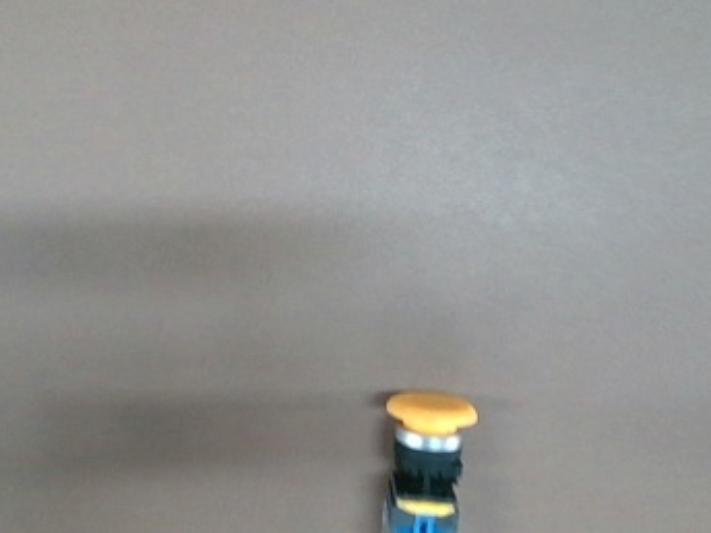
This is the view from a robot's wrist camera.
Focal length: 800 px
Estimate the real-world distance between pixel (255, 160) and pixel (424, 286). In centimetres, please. Around 9.3 centimetres, point to point.
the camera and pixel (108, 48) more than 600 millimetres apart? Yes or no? no
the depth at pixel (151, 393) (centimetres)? The camera is 36.0 centimetres from pixel (151, 393).
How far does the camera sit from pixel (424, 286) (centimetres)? Estimated at 35.9 centimetres.
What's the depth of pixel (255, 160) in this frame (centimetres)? About 35.2 centimetres from the camera.
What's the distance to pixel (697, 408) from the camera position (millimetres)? 366 millimetres from the camera.
